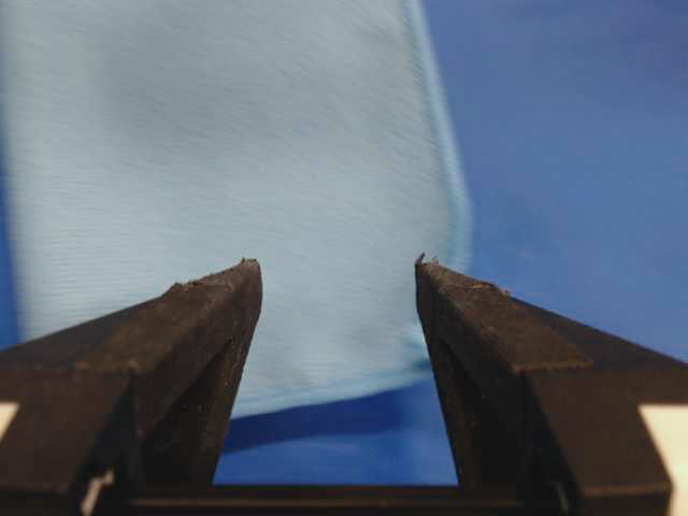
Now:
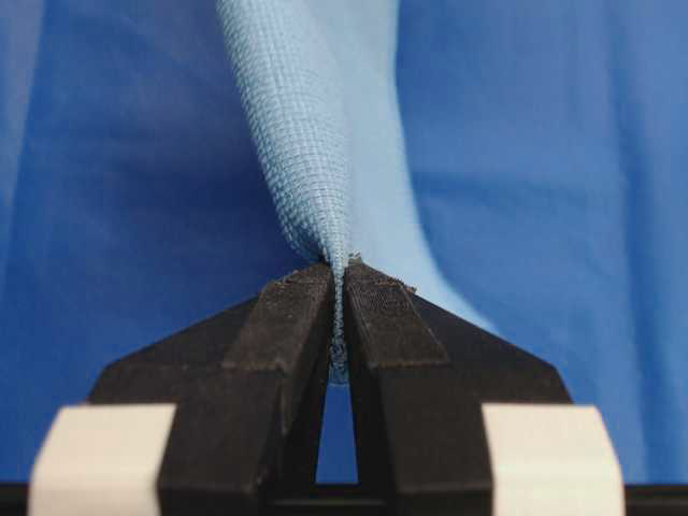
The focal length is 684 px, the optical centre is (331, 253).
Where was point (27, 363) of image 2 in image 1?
out of view
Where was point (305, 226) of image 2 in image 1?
moved
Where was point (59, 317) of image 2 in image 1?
out of view
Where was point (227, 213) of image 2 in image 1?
out of view
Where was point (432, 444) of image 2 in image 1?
on the gripper
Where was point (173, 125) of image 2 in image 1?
out of view
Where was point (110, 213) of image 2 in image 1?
out of view
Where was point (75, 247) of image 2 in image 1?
out of view
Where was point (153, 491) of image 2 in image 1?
on the gripper
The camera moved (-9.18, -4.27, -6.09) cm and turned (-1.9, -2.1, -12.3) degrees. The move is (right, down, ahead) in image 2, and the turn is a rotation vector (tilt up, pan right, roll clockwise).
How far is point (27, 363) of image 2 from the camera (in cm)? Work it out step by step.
Match in image 1: out of view, so can't triangulate
Depth by eye ≈ 30.7 cm
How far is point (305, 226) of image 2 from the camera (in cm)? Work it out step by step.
Match in image 1: it moved, so can't triangulate
Depth by eye ≈ 15.3 cm
